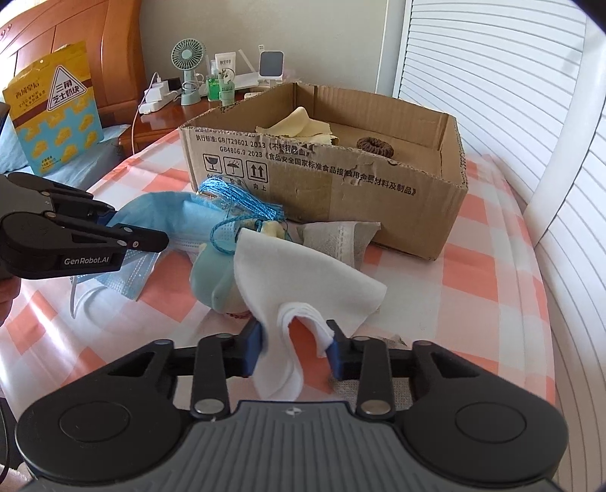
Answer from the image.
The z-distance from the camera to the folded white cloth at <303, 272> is 141 mm.
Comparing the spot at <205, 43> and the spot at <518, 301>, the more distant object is the spot at <205, 43>.
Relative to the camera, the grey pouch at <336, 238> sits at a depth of 191 mm.
